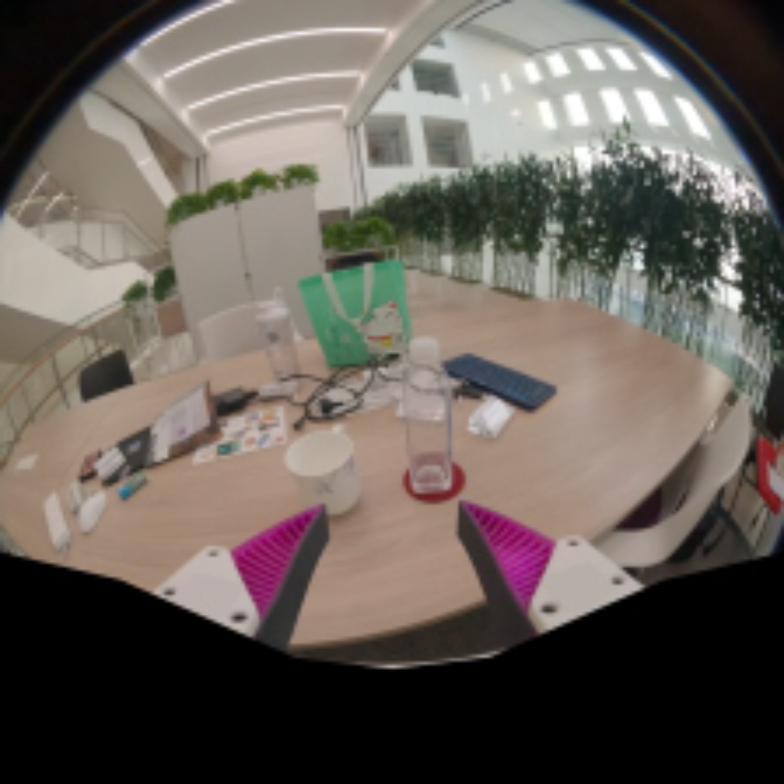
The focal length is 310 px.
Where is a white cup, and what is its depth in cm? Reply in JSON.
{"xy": [323, 470], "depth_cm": 36.8}
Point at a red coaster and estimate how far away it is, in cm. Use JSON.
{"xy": [435, 498], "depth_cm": 40.1}
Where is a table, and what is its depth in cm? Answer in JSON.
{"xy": [596, 439], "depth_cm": 45.4}
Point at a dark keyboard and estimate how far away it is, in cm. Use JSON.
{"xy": [498, 383], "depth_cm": 64.6}
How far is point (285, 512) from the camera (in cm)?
39.6
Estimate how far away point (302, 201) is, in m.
2.49
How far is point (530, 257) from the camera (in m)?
2.64
